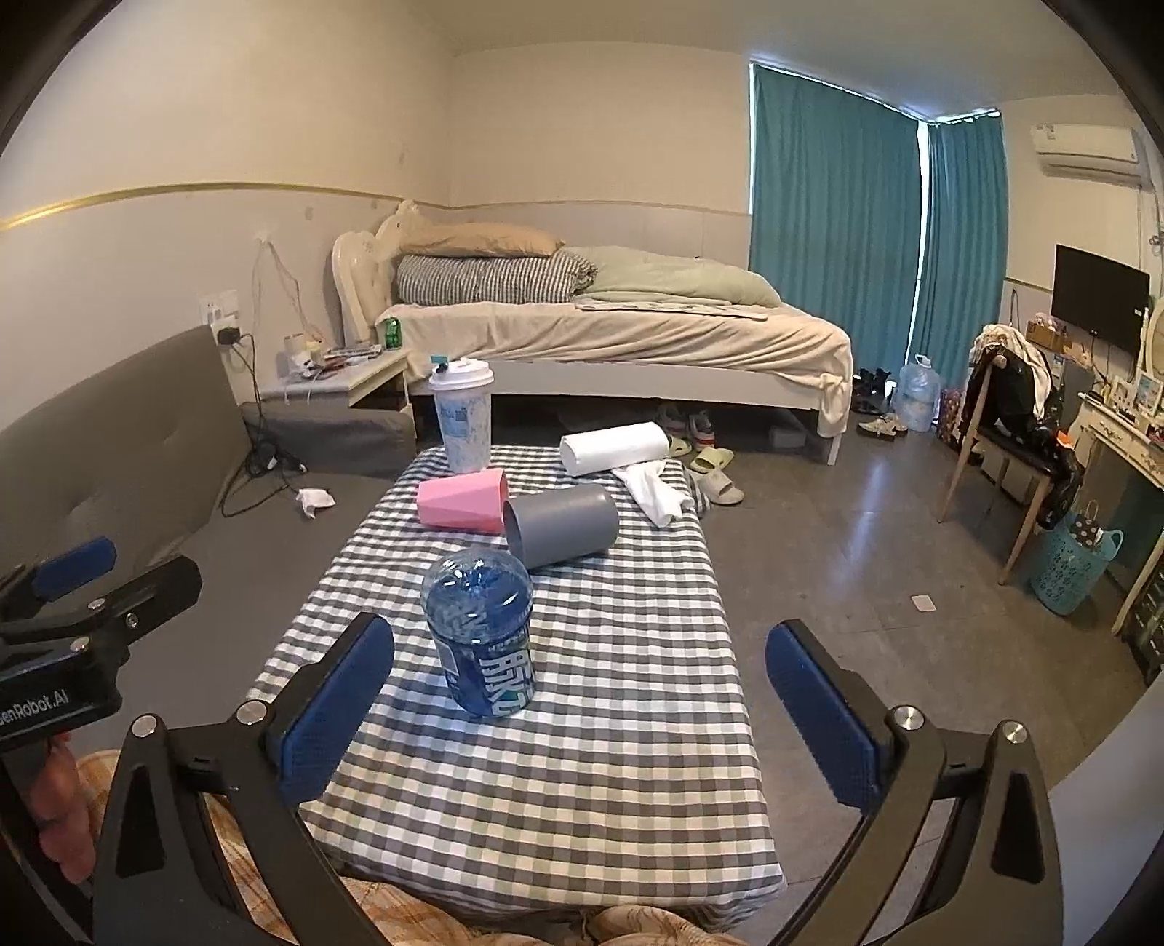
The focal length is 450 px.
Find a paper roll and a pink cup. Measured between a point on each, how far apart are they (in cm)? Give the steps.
Paper roll: at (615, 448), depth ≈ 59.8 cm
Pink cup: at (461, 498), depth ≈ 46.5 cm
Offset across the image ≈ 18.3 cm
Depth offset = 59.8 − 46.5 = 13.3 cm
Distance = √(offset across the image² + depth offset²) = √(18.3² + 13.3²) = 22.6 cm
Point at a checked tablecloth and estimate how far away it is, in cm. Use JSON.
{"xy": [626, 699], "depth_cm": 30.5}
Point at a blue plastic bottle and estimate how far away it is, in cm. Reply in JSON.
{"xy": [481, 629], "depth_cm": 25.2}
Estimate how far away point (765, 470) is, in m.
1.723
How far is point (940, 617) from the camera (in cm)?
95.7
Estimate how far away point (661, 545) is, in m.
0.473
